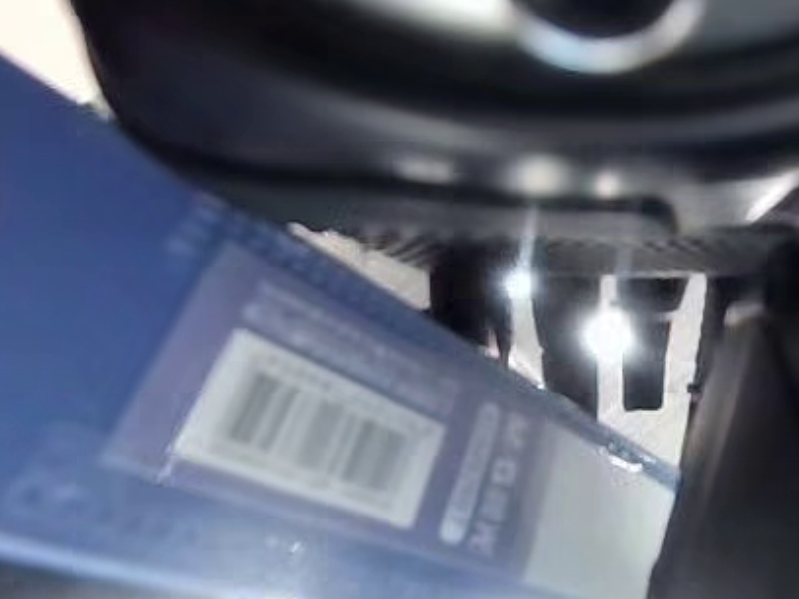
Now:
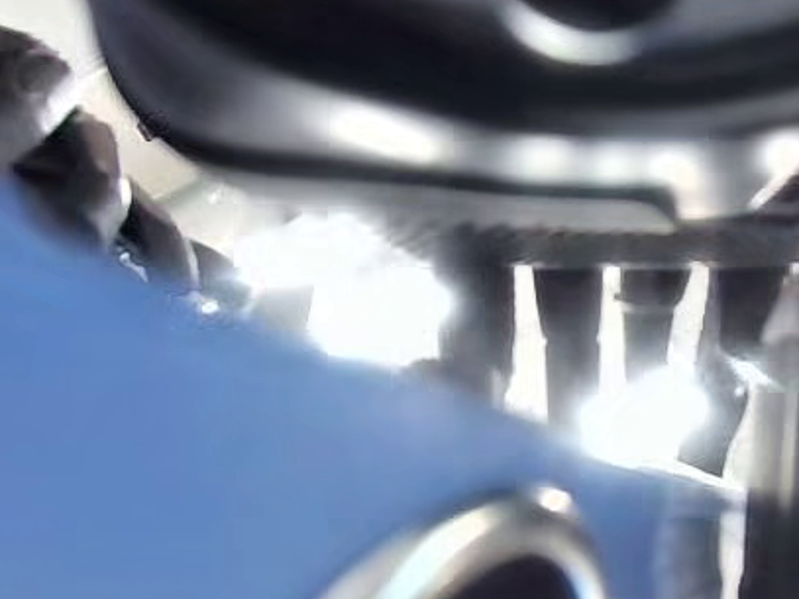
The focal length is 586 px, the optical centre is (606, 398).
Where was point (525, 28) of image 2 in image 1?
moved
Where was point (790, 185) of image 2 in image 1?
moved
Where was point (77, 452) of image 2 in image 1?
out of view
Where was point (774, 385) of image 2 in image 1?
moved
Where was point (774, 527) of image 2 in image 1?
on the gripper
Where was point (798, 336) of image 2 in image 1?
moved
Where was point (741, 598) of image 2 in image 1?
on the gripper
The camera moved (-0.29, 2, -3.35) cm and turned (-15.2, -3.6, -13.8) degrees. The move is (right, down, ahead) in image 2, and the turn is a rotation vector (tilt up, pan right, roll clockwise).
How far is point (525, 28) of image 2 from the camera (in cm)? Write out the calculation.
Same point in image 1: it moved, so can't triangulate
Depth by eye ~ 3.9 cm
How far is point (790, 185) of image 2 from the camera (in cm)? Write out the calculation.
Same point in image 1: it moved, so can't triangulate
Depth by eye ~ 4.4 cm
